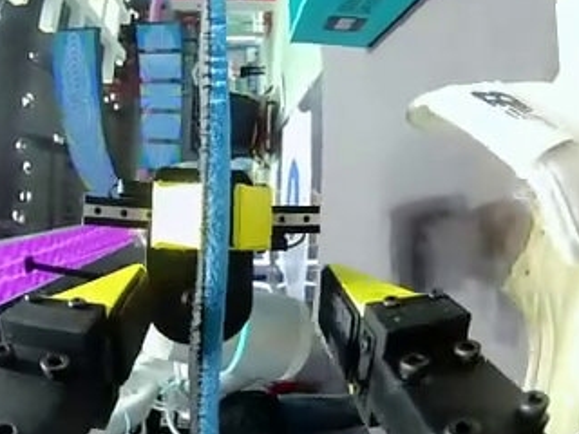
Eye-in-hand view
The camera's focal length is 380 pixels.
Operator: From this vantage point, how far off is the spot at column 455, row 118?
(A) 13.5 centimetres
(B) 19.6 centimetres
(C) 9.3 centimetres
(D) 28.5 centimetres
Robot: (C)
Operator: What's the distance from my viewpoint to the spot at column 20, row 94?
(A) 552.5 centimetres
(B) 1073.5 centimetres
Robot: (A)
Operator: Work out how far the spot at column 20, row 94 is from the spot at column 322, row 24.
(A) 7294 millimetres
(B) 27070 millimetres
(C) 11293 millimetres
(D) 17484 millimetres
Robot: (A)
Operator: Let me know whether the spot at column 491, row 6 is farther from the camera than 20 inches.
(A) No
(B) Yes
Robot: (A)
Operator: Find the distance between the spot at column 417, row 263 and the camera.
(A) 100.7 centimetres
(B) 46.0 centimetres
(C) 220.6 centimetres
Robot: (B)
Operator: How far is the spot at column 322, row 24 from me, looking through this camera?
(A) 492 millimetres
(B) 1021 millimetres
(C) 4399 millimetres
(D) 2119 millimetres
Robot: (A)
